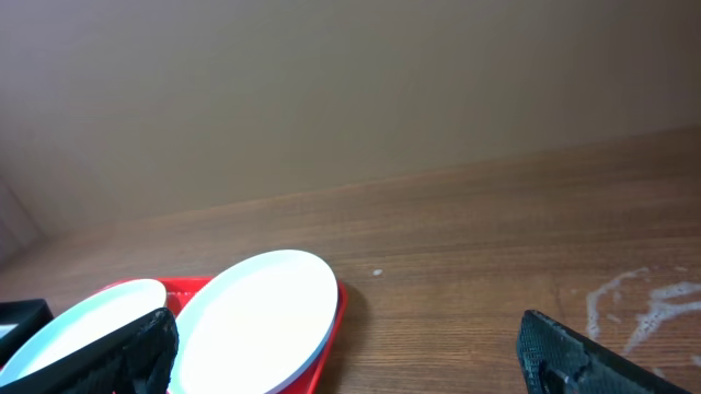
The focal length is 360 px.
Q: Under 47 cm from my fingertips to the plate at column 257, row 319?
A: yes
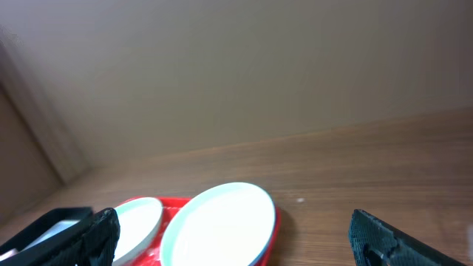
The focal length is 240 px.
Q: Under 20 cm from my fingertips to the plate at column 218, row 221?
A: no
